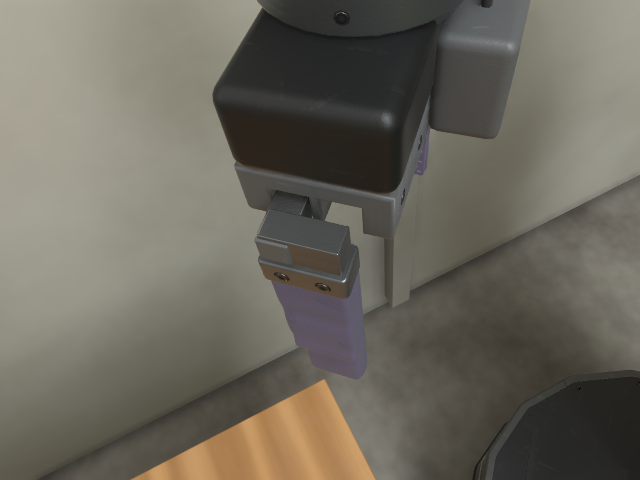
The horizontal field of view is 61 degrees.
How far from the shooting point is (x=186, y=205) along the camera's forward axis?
810 millimetres

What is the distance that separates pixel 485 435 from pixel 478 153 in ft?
2.127

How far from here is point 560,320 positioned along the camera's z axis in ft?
4.498

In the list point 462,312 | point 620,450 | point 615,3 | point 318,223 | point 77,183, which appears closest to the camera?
point 318,223

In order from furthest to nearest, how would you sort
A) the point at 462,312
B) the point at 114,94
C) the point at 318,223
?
the point at 462,312
the point at 114,94
the point at 318,223

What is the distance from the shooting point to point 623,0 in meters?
0.914

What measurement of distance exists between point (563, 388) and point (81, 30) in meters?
0.998

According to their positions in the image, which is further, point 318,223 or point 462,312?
point 462,312

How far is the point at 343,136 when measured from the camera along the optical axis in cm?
12.4

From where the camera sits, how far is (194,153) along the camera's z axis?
0.740 meters

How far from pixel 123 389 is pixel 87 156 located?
2.157 ft

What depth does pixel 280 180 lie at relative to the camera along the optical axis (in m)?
0.148

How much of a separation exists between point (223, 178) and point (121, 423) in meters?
0.774

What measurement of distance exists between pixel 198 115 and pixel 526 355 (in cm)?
102.4

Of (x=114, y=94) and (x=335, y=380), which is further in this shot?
(x=335, y=380)

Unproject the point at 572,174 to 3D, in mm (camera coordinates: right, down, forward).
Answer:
(636, -165, 1360)

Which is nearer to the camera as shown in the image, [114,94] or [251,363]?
[114,94]

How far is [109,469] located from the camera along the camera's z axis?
4.236ft

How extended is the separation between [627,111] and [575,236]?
1.263ft

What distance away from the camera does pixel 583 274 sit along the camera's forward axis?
143.1 cm

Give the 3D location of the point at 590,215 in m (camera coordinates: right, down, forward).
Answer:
(0.764, -0.069, 1.524)

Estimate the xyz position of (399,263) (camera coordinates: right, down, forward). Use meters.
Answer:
(0.177, 0.052, 1.202)

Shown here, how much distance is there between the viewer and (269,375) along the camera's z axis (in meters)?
1.373
